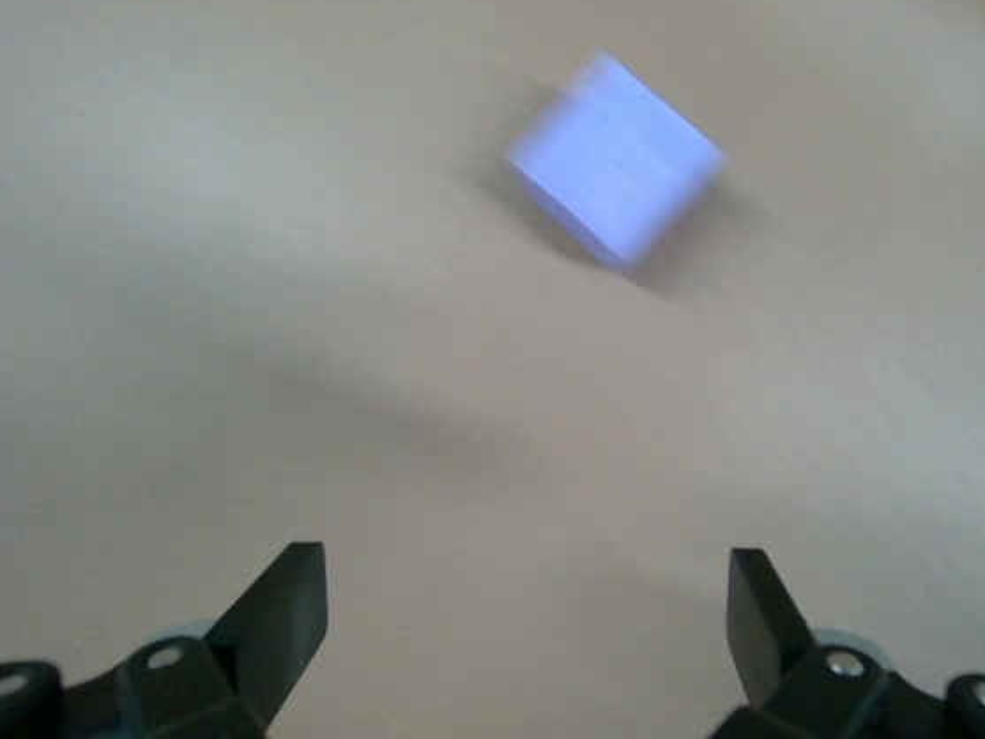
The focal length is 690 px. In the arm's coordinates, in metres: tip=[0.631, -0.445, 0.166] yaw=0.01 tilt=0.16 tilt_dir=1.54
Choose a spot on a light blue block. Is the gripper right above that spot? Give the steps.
Light blue block: at (610, 159)
Spot straight below the gripper: (549, 475)
Offset right in the image ≈ 0.029 m
Offset up in the image ≈ 0.136 m
Image right, in the arm's axes = (cos(yaw), sin(yaw)) = (cos(0.01), sin(0.01)) = (1.000, 0.010)
Image up, in the arm's axes = (-sin(yaw), cos(yaw)) = (-0.010, 1.000)
Move = offset right × image right + offset up × image up = 0.029 × (1.000, 0.010) + 0.136 × (-0.010, 1.000) = (0.028, 0.136) m
Target = tip + move = (0.631, -0.445) + (0.028, 0.136) = (0.659, -0.309) m
Distance to move = √(0.028² + 0.136²) = 0.139 m
Lined up (within 0.02 m)? 0.139 ≥ 0.02, so no
